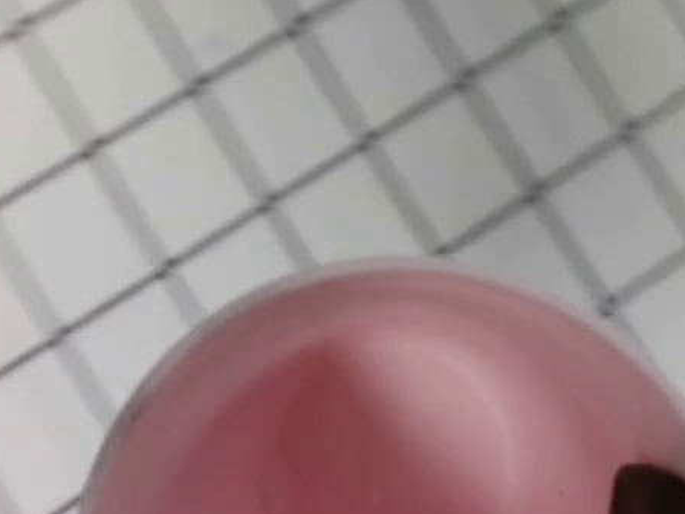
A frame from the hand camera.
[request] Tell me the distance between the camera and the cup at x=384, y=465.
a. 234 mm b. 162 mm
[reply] b. 162 mm
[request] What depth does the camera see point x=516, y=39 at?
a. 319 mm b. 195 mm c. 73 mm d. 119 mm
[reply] a. 319 mm
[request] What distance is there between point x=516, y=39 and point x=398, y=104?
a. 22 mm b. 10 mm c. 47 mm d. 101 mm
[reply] c. 47 mm
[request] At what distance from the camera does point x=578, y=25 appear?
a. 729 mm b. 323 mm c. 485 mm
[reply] b. 323 mm
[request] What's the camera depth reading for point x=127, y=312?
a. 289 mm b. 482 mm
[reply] a. 289 mm
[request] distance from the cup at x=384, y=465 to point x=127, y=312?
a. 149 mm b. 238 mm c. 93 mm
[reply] a. 149 mm
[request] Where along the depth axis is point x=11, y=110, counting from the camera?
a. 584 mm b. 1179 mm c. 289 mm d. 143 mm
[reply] c. 289 mm
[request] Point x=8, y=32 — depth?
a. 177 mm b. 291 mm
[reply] b. 291 mm
